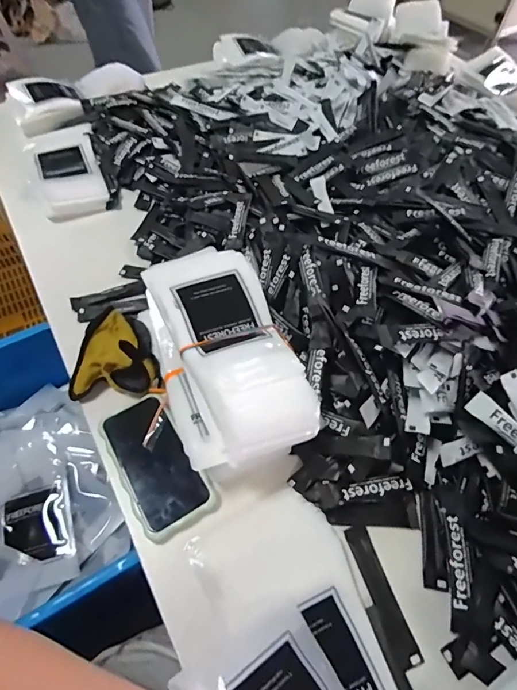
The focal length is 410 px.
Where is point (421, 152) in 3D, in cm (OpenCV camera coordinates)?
(27.0, -31.8, 68.3)

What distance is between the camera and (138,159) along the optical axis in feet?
2.52

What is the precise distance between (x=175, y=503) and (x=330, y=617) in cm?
18.1

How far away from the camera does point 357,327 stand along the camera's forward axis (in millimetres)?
468

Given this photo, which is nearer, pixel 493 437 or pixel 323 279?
pixel 493 437

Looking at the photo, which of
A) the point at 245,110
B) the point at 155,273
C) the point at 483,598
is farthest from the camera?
the point at 245,110

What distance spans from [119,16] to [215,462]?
1.56m

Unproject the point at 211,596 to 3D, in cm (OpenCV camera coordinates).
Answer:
(-4.4, 23.4, 38.4)

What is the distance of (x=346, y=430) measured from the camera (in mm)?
456

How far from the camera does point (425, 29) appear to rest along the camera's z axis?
3.460 feet

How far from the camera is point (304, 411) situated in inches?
16.00

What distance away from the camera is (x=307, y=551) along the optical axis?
0.41 meters

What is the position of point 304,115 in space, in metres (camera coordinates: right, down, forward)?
(0.087, -0.439, 0.789)

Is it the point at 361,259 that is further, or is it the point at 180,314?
the point at 361,259

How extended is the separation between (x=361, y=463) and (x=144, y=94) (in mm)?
851

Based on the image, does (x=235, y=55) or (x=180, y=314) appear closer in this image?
(x=180, y=314)

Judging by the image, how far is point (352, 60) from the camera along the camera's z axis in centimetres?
86.1

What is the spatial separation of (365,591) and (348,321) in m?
0.28

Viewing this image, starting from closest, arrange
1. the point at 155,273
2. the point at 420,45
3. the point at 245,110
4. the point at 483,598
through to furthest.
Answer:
the point at 483,598, the point at 155,273, the point at 245,110, the point at 420,45

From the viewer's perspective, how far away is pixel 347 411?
476 mm

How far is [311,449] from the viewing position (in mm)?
458

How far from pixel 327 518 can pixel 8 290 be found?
60.55 inches

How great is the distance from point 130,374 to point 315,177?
446 mm
